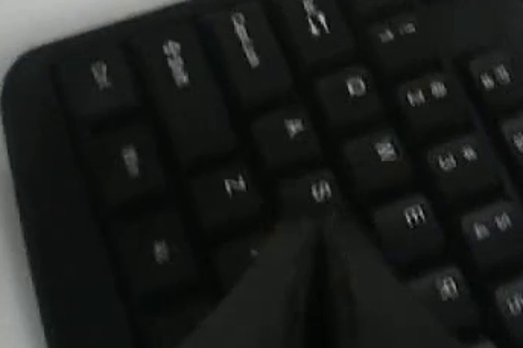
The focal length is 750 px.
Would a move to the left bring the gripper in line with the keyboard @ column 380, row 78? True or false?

false

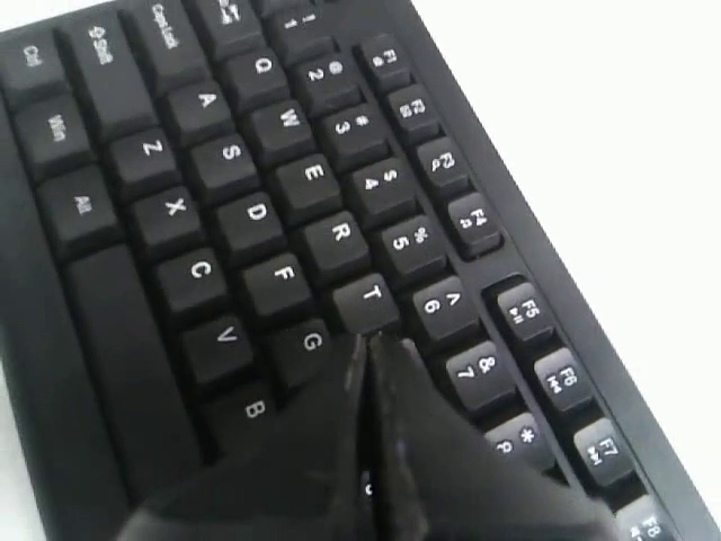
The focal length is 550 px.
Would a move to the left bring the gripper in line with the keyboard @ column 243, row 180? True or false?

true

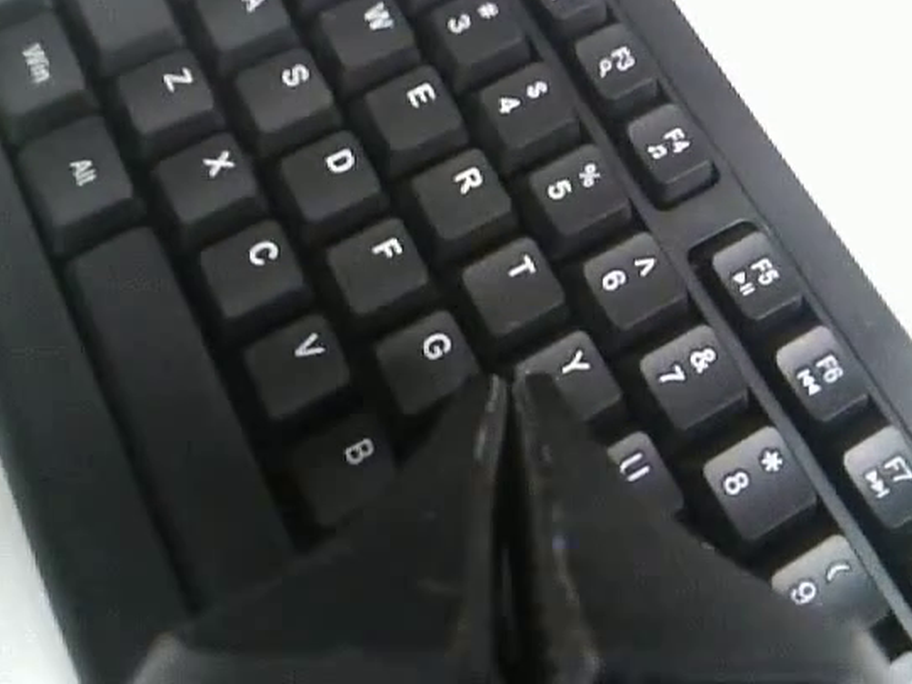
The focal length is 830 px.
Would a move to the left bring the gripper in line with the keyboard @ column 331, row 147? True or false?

true

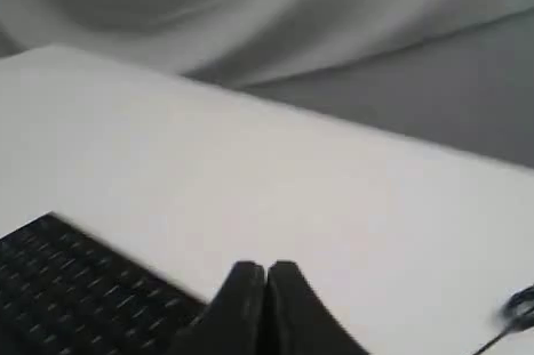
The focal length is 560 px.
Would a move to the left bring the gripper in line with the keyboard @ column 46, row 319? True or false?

true

